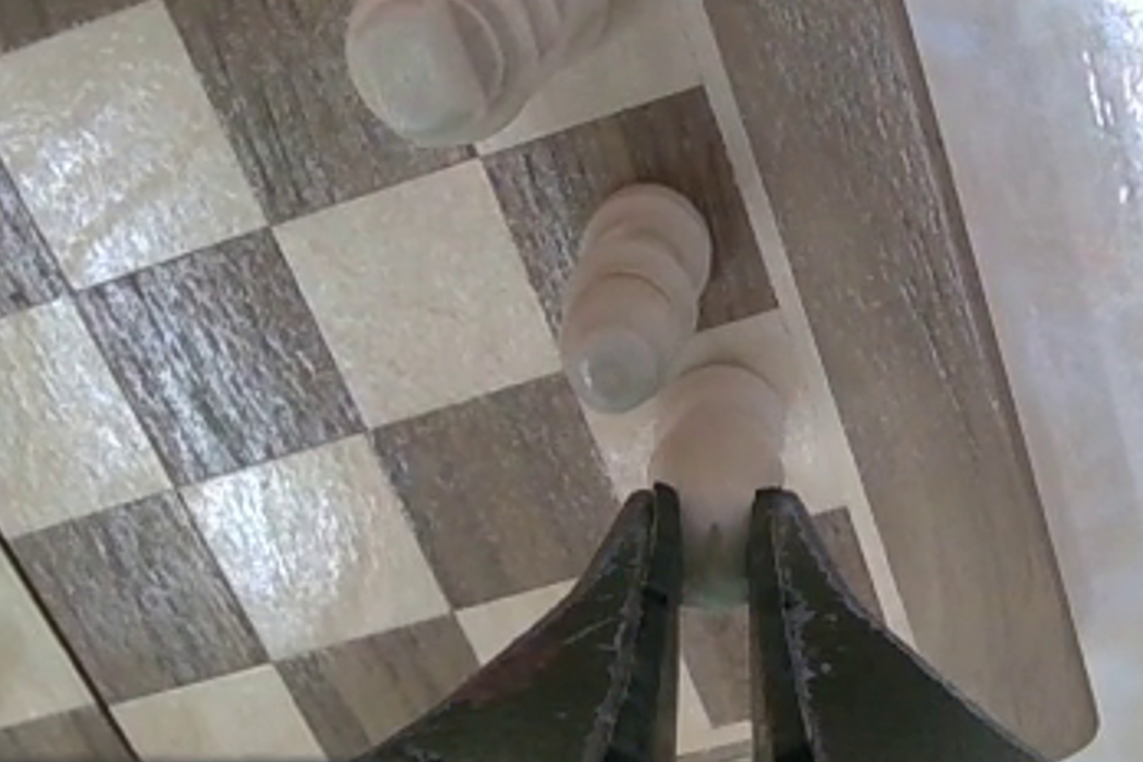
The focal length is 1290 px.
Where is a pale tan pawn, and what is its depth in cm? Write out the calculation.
Pixel: (642, 267)
Endpoints: (568, 279), (694, 318)
Size in the image = √((694 - 568)² + (318 - 279)²) = 132 px
Physical size ≈ 1.4 cm
Distance = focal length × physical size / size in the image = 1290 × 1.4 / 132 = 13.7 cm
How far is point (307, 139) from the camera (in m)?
0.162
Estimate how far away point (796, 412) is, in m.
0.174
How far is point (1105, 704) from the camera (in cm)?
22.1
